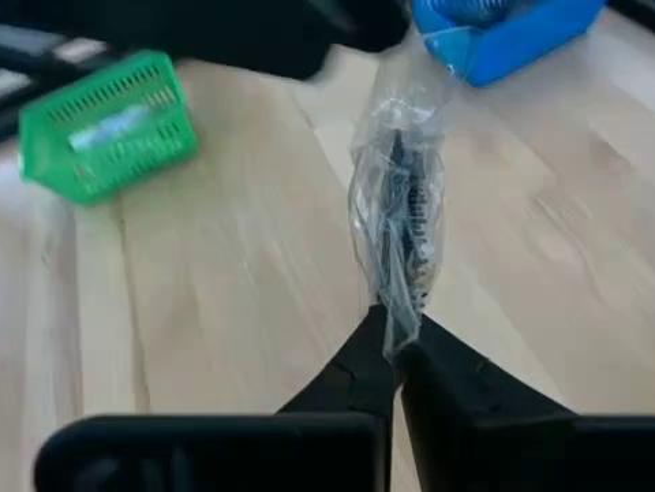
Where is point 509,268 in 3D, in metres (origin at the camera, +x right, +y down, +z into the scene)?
(0.121, 0.015, 0.287)

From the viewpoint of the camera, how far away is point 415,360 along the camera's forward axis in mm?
81

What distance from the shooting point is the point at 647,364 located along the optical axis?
23.4 cm

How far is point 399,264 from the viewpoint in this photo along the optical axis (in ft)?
0.330

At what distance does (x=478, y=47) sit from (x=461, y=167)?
0.098 metres

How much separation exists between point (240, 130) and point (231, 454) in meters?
0.428

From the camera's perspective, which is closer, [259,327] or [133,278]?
[259,327]

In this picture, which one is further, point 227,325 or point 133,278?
point 133,278

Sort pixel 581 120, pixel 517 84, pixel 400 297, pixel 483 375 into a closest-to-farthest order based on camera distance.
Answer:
pixel 483 375, pixel 400 297, pixel 581 120, pixel 517 84

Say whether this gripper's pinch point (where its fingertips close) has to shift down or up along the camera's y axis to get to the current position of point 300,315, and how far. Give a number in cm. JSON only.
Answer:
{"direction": "down", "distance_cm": 2.8}

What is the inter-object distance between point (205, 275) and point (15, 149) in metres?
0.339

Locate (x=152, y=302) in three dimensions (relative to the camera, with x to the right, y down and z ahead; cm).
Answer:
(-13.5, 4.4, 34.7)

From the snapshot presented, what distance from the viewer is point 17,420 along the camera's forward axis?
32.0cm

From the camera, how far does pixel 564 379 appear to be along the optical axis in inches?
9.52

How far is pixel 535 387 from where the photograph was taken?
24.4cm

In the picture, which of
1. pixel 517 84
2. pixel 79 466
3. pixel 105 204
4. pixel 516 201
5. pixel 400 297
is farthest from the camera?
pixel 105 204

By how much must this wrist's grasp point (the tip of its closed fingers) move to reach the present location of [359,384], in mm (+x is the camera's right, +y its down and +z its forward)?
(-11, 1, -42)

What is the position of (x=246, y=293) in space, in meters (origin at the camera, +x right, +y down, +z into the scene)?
(-0.059, 0.035, 0.330)

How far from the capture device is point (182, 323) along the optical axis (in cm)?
32.9

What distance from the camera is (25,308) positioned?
37.8 centimetres

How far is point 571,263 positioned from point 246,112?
32.9 cm

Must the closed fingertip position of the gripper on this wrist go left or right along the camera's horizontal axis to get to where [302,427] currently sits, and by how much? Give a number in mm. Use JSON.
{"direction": "left", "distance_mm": 18}

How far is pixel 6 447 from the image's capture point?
310 mm

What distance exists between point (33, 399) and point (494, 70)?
44.5 centimetres

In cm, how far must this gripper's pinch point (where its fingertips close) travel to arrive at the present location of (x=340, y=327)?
19.0

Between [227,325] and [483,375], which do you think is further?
[227,325]

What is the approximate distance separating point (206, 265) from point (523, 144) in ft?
0.875
